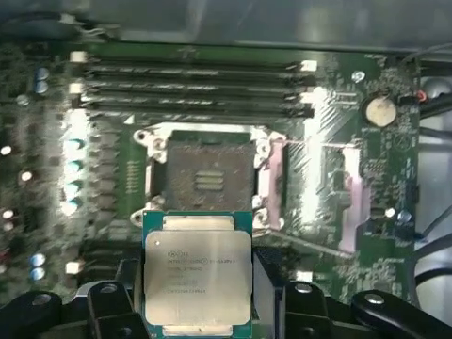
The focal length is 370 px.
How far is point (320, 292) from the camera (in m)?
0.11
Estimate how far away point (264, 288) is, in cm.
12.8
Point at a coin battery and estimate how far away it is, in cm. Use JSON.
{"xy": [381, 110], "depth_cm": 25.0}
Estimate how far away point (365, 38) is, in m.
0.22
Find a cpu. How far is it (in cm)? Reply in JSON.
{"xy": [198, 268], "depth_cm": 15.0}
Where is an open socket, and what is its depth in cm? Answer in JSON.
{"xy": [205, 174], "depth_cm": 25.3}
